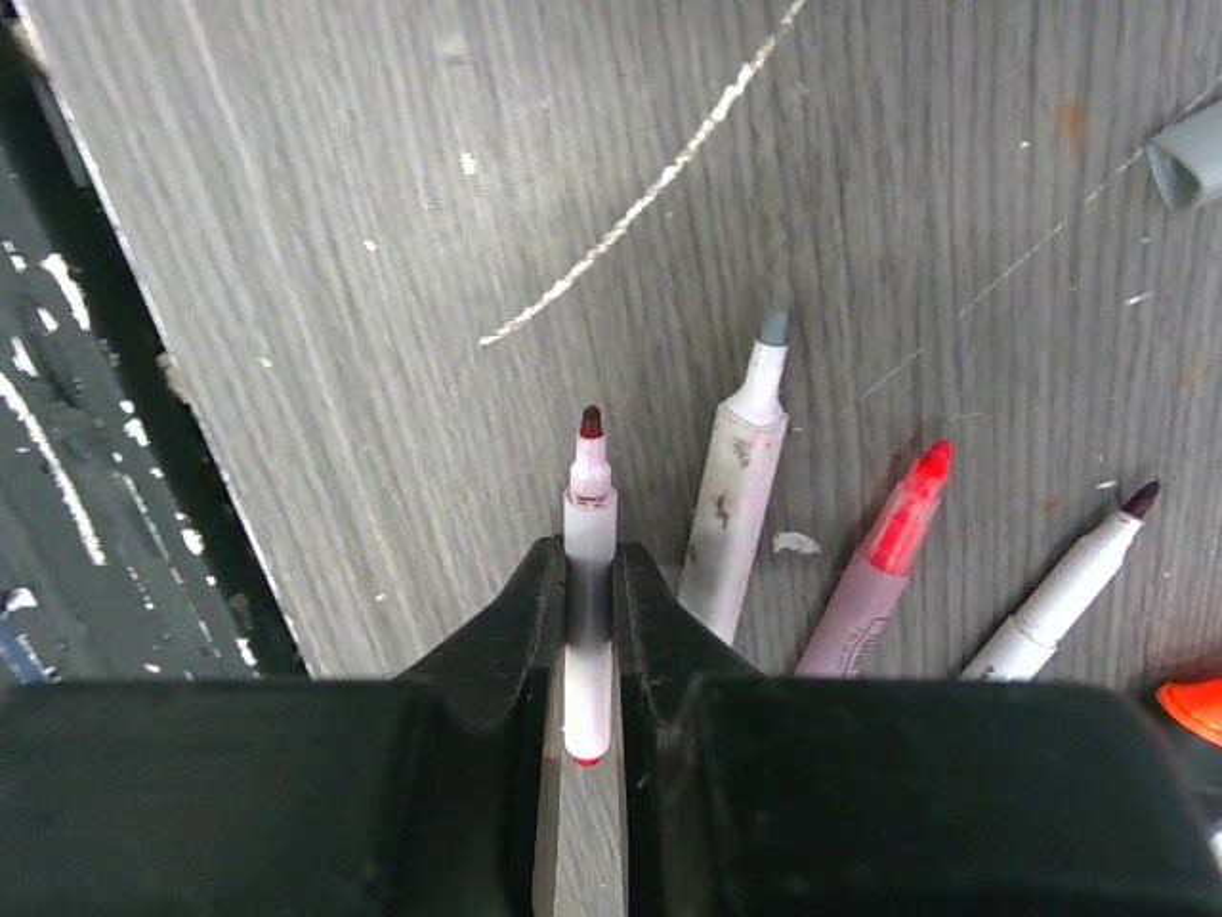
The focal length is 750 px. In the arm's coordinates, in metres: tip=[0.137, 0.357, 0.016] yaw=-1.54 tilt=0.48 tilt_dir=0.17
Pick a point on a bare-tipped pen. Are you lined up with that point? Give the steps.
Bare-tipped pen: at (589, 484)
Spot straight below the gripper: (592, 544)
Gap right in the picture ≈ 0.002 m
Gap up in the picture ≈ 0.024 m
Picture right, in the arm's axes = (cos(yaw), sin(yaw)) = (cos(-1.54), sin(-1.54)) = (0.031, -1.000)
Picture up, in the arm's axes = (-sin(yaw), cos(yaw)) = (1.000, 0.031)
Move = gap right · picture right + gap up · picture up = 0.002 · (0.031, -1.000) + 0.024 · (1.000, 0.031) = (0.024, -0.001) m
Target = tip + move = (0.137, 0.357) + (0.024, -0.001) = (0.161, 0.356) m
Distance to move = √(0.024² + (-0.001)²) = 0.024 m
Lined up (within 0.02 m)? 0.024 ≥ 0.02, so no
